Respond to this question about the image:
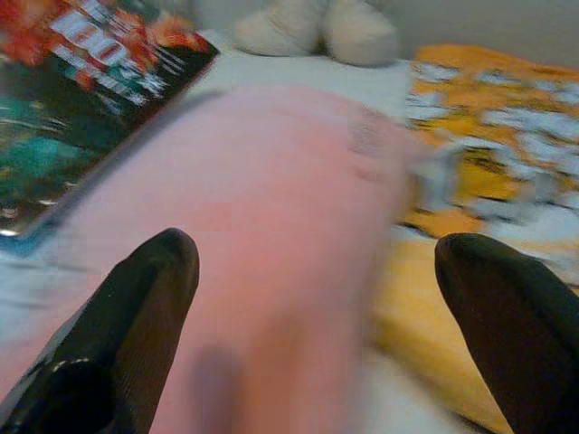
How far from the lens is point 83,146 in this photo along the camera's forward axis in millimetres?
226

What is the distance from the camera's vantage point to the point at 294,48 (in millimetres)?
1018

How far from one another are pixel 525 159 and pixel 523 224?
0.564ft

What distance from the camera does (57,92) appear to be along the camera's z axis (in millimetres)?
234

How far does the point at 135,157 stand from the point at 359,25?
878 mm

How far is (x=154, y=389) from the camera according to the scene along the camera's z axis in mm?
73

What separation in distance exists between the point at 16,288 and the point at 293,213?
131 millimetres

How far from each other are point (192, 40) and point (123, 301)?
29.0cm

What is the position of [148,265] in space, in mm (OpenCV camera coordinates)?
(-29, 11, 78)

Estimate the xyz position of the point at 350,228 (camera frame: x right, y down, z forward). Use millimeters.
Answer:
(35, 7, 207)

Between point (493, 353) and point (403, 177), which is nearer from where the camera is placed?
point (493, 353)

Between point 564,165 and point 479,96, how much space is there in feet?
1.07

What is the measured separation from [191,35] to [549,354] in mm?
323

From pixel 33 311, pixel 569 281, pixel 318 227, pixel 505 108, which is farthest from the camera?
pixel 505 108

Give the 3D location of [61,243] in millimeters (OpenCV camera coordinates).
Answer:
(-111, 14, 181)

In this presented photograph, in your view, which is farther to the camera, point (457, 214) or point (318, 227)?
point (457, 214)

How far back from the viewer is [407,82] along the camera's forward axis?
2.824ft

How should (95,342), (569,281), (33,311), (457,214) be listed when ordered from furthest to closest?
(457,214)
(569,281)
(33,311)
(95,342)

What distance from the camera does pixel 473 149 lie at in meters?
0.48

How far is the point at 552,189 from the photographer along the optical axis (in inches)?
17.27

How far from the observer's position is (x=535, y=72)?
910 mm

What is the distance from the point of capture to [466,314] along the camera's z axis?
0.09 meters

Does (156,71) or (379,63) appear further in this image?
(379,63)
